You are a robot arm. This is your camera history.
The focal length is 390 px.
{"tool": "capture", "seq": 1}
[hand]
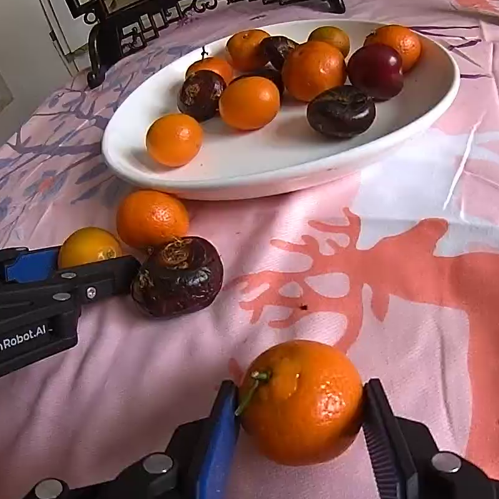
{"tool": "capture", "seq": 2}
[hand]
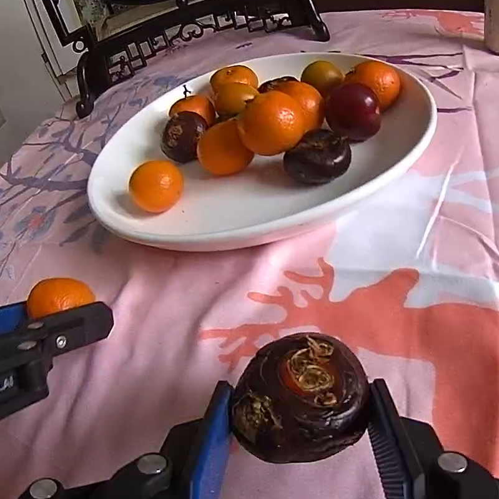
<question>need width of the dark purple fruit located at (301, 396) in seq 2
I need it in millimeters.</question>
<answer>about 40 millimeters</answer>
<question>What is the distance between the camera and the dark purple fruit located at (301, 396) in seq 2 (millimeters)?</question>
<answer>about 105 millimeters</answer>
